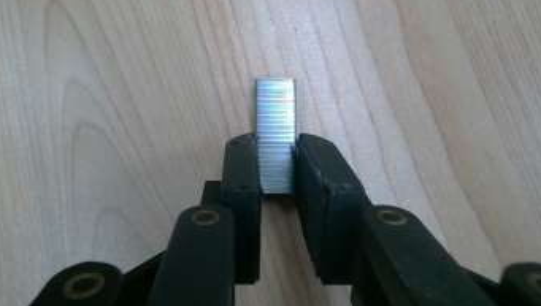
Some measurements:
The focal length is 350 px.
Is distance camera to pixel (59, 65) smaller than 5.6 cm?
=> no
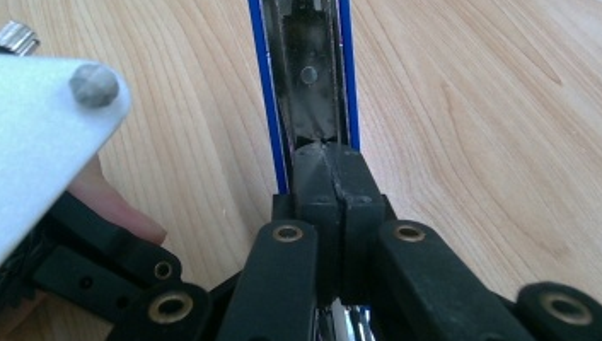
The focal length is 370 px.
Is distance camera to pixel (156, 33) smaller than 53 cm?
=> yes
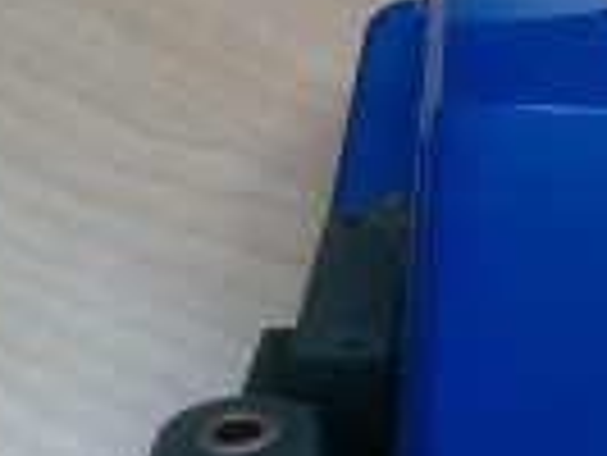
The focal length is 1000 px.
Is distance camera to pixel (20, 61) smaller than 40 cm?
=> yes
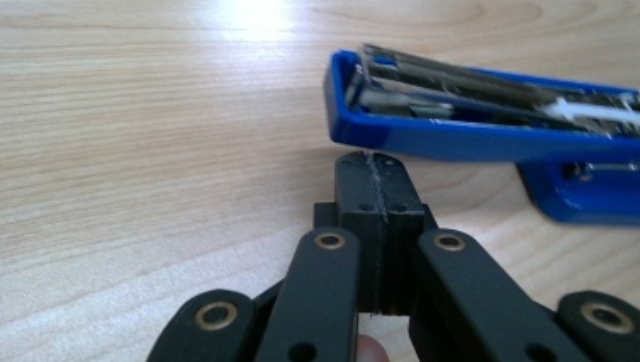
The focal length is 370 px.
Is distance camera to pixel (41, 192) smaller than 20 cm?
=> yes
